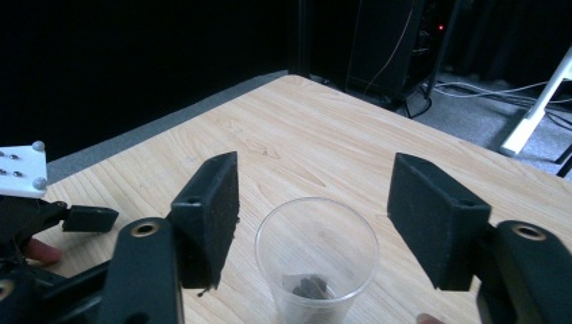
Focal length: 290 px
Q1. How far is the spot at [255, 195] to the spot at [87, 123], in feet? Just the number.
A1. 2.6

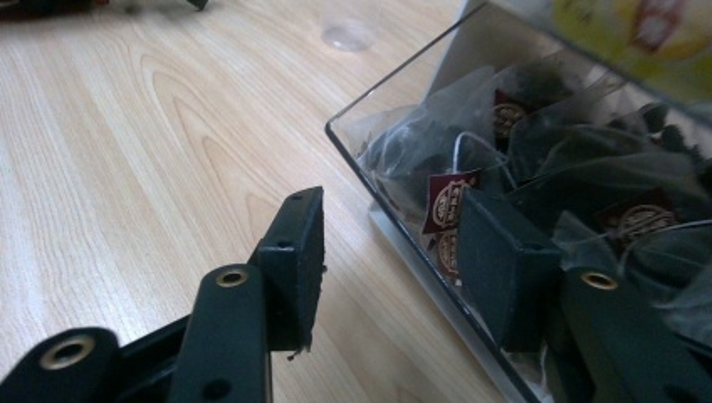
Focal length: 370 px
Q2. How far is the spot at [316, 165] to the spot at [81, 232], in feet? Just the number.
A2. 0.4

